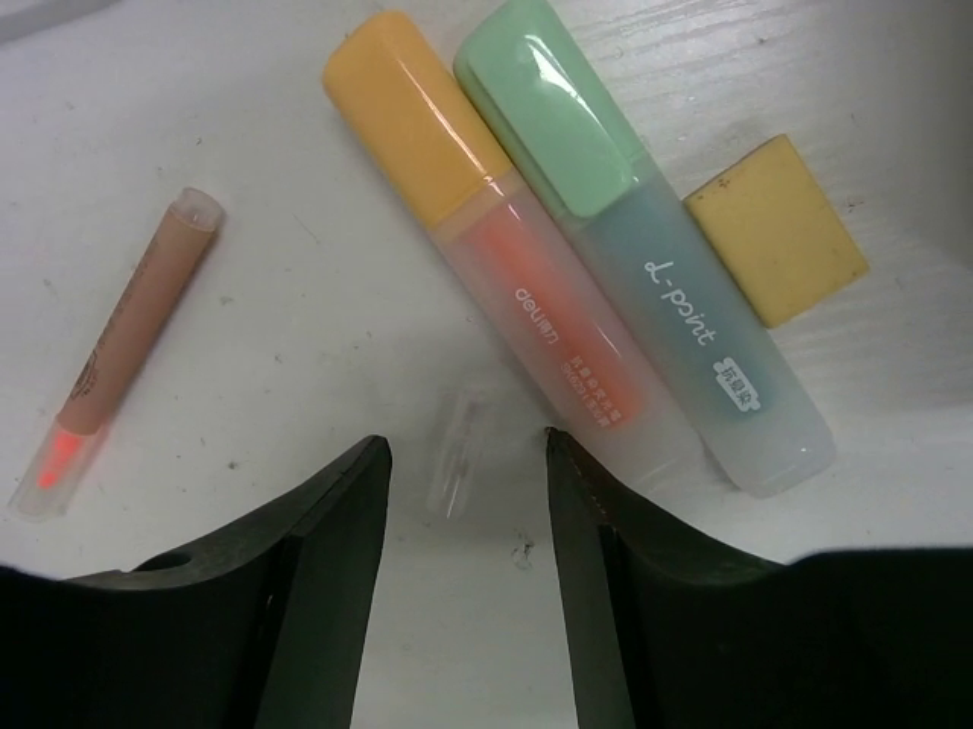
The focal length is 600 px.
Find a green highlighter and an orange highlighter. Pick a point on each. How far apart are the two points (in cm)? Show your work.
Green highlighter: at (525, 75), depth ≈ 11.4 cm
Orange highlighter: at (389, 87), depth ≈ 11.9 cm
Offset across the image ≈ 2.7 cm
Depth offset = 11.9 - 11.4 = 0.5 cm
Total distance = sqrt(offset across the image^2 + depth offset^2) = sqrt(2.7^2 + 0.5^2) = 2.7 cm
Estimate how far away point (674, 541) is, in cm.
8.0
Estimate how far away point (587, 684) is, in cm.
9.4
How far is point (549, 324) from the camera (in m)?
0.13
